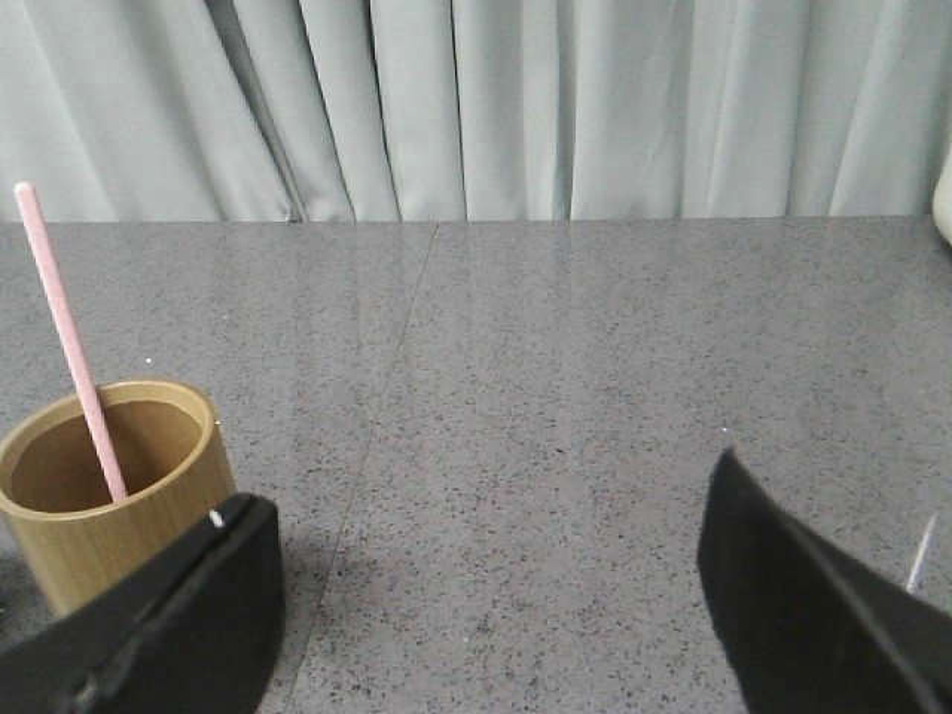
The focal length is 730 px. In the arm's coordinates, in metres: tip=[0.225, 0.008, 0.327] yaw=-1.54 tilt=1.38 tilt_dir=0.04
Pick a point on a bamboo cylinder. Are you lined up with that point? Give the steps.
Bamboo cylinder: at (81, 542)
Where the gripper would land if it went straight down: below the picture
Gap right in the picture ≈ -0.148 m
Gap up in the picture ≈ 0.102 m
Picture right, in the arm's axes = (cos(yaw), sin(yaw)) = (cos(-1.54), sin(-1.54)) = (0.031, -1.000)
Picture up, in the arm's axes = (-sin(yaw), cos(yaw)) = (1.000, 0.031)
Move = gap right · picture right + gap up · picture up = -0.148 · (0.031, -1.000) + 0.102 · (1.000, 0.031) = (0.097, 0.151) m
Target = tip + move = (0.225, 0.008) + (0.097, 0.151) = (0.322, 0.159) m
Length of the move = √(0.097² + 0.151²) = 0.179 m
Lined up (within 0.02 m)? 0.179 ≥ 0.02, so no
